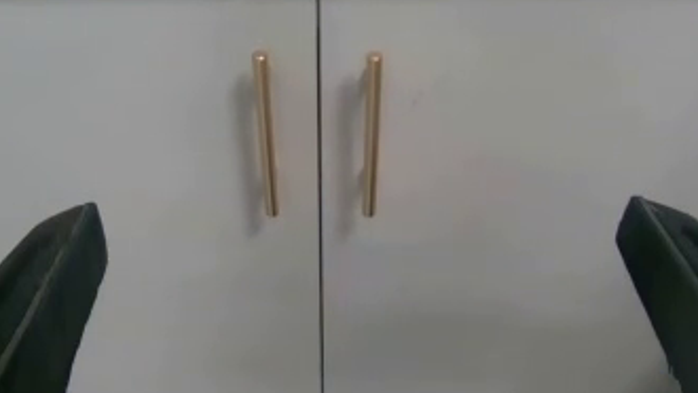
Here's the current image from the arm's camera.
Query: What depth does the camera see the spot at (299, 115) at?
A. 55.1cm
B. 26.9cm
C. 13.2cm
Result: A. 55.1cm
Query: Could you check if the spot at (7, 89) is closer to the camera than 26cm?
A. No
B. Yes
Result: A. No
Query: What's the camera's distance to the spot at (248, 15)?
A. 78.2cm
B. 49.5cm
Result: B. 49.5cm
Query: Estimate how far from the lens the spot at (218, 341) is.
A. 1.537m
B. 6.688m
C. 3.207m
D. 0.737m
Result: D. 0.737m
